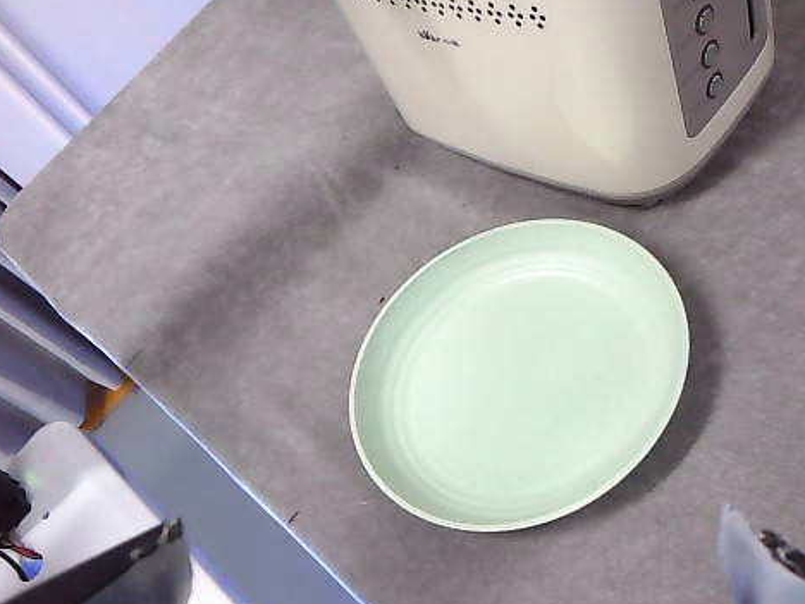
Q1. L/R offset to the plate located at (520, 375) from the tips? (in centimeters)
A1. 3.4 to the right

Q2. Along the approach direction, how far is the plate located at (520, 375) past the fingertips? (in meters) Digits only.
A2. 0.308

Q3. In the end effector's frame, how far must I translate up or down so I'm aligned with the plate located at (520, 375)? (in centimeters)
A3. 8.2 down

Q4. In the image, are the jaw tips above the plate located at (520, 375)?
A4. no

